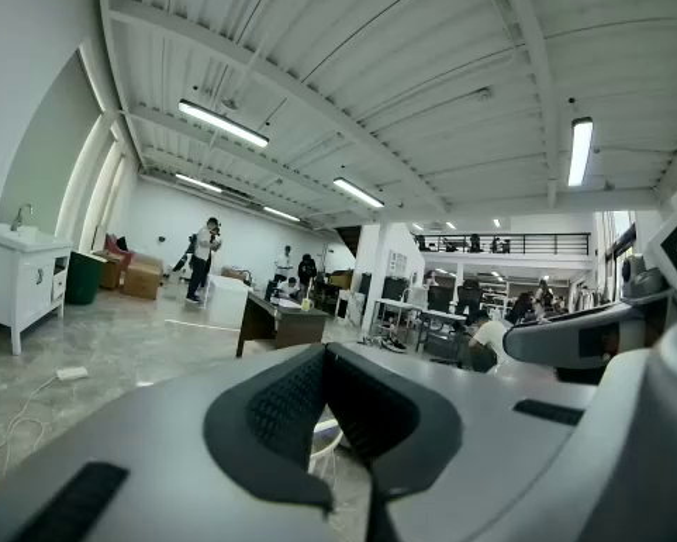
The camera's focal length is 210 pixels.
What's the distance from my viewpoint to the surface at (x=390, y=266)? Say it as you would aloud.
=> twenty feet
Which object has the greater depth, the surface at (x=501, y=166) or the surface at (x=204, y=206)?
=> the surface at (x=204, y=206)
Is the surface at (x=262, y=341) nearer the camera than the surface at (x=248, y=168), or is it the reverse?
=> the surface at (x=262, y=341)
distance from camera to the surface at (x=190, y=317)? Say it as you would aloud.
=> nine feet
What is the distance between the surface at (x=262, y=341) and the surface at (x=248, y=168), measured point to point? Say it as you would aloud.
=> eleven feet
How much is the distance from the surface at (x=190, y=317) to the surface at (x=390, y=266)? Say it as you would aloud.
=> seventeen feet
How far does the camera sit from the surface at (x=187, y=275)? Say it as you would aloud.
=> sixteen feet
